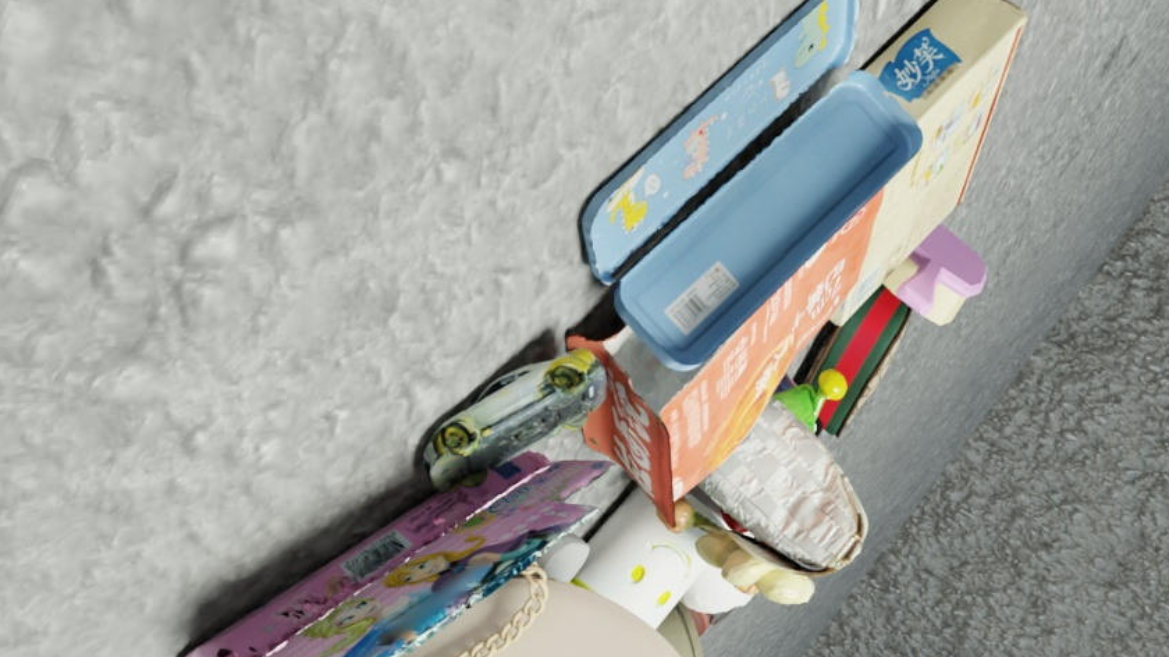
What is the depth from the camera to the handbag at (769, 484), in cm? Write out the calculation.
Edge pixels: (737, 444), (862, 549)
True size across the view ~ 11.4 cm
Size in pixels = sqrt((862 - 737)**2 + (549 - 444)**2) = 163 px
Focal length ~ 1280 px
Distance from the camera = focal length * true size / size in pixels = 1280 * 11.4 / 163 = 89.5 cm
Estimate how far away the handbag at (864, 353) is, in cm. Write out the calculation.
Edge pixels: (899, 299), (819, 430)
True size across the view ~ 14.2 cm
Size in pixels = sqrt((899 - 819)**2 + (430 - 299)**2) = 153 px
Distance from the camera = focal length * true size / size in pixels = 1280 * 14.2 / 153 = 118.8 cm
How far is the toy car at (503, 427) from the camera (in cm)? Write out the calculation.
Edge pixels: (424, 460), (605, 371)
True size across the view ~ 10.3 cm
Size in pixels = sqrt((605 - 424)**2 + (460 - 371)**2) = 202 px
Distance from the camera = focal length * true size / size in pixels = 1280 * 10.3 / 202 = 65.3 cm
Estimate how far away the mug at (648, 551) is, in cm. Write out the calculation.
Edge pixels: (596, 530), (687, 591)
True size across the view ~ 8.3 cm
Size in pixels = sqrt((687 - 596)**2 + (591 - 530)**2) = 110 px
Distance from the camera = focal length * true size / size in pixels = 1280 * 8.3 / 110 = 96.6 cm
